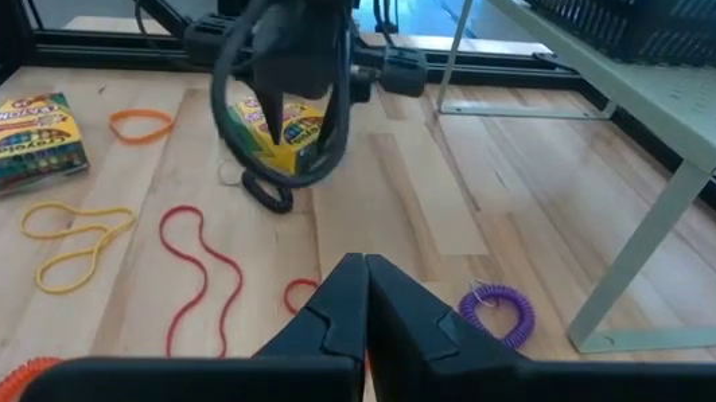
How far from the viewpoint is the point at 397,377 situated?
0.244ft

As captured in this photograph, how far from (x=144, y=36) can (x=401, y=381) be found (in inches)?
23.57

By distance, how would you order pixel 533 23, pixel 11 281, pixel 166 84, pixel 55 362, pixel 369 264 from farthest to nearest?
pixel 166 84
pixel 533 23
pixel 11 281
pixel 55 362
pixel 369 264

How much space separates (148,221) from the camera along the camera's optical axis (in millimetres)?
325

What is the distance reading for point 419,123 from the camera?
1.645 ft

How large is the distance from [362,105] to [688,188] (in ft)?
1.15

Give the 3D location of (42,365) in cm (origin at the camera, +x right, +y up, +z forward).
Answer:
(-17.3, -9.0, 22.7)

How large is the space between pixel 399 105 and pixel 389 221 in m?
0.21

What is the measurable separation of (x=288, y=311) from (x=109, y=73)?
1.317 feet

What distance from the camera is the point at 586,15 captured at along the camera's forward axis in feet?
0.97

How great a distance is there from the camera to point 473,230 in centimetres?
36.9

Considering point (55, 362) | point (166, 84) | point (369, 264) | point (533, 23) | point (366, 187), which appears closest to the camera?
point (369, 264)

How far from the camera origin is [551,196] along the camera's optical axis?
1.384 feet

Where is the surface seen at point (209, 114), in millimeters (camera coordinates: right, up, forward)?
(-160, 92, 456)

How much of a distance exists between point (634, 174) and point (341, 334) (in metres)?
0.51

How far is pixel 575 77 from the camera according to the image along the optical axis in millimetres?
617

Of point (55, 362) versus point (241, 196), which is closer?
point (55, 362)

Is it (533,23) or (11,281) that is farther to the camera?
(533,23)

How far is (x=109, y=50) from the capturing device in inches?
19.95

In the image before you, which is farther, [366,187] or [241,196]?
[366,187]

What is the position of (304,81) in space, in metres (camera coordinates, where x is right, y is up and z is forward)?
(-0.033, 0.073, 0.262)

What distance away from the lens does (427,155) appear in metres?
0.45

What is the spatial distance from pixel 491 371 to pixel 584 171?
477 millimetres
